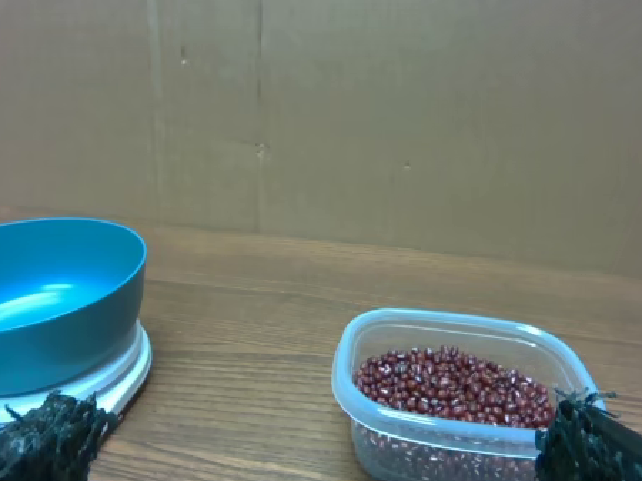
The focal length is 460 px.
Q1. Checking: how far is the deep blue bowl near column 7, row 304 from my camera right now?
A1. approx. 37.5 cm

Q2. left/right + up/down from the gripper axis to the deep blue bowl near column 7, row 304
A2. 26.2 cm left, 12.2 cm down

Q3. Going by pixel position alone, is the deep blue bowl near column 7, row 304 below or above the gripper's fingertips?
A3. above

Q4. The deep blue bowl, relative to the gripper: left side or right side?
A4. left

